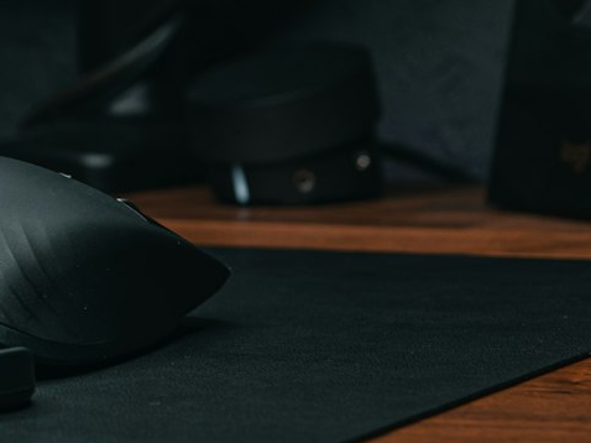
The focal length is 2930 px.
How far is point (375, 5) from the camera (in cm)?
129.8
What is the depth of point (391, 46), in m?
1.298
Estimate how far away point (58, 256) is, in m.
0.849
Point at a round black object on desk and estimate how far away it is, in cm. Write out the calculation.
Pixel: (288, 126)
Opposite edges: (187, 128), (375, 125)
Size in the image = √((375 − 187)² + (128 − 125)²) = 188 px
Physical size ≈ 7.4 cm
Distance = focal length × physical size / size in the image = 2930 × 7.4 / 188 = 115.3 cm
